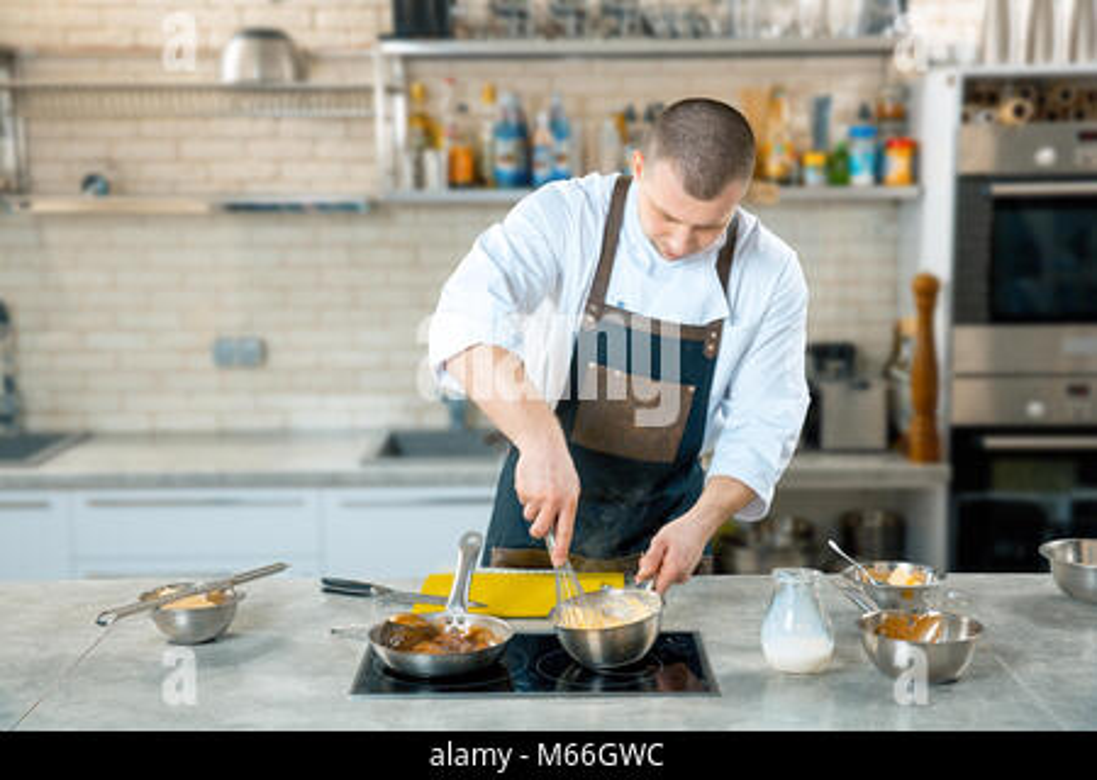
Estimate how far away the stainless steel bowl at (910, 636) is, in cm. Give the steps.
Edges: (859, 631), (983, 631)
Physical span across the line of sight ≈ 19.6 cm
Apparent span = 983 - 859 = 124 px
Focal length ≈ 1160 px
Depth = focal length × physical span / apparent span = 1160 × 19.6 / 124 = 183.4 cm
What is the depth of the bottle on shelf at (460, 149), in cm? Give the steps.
Edges: (459, 101), (462, 187)
Physical span across the line of sight ≈ 32.5 cm
Apparent span = √((462 - 459)² + (187 - 101)²) = 86 px
Depth = focal length × physical span / apparent span = 1160 × 32.5 / 86 = 438.4 cm
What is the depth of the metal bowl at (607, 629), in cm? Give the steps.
Edges: (552, 623), (660, 623)
Physical span across the line of sight ≈ 17.6 cm
Apparent span = 660 - 552 = 108 px
Depth = focal length × physical span / apparent span = 1160 × 17.6 / 108 = 189.0 cm
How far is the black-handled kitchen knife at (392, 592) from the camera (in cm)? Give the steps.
Edges: (320, 584), (486, 607)
Physical span across the line of sight ≈ 32.0 cm
Apparent span = √((486 - 320)² + (607 - 584)²) = 168 px
Depth = focal length × physical span / apparent span = 1160 × 32.0 / 168 = 221.0 cm
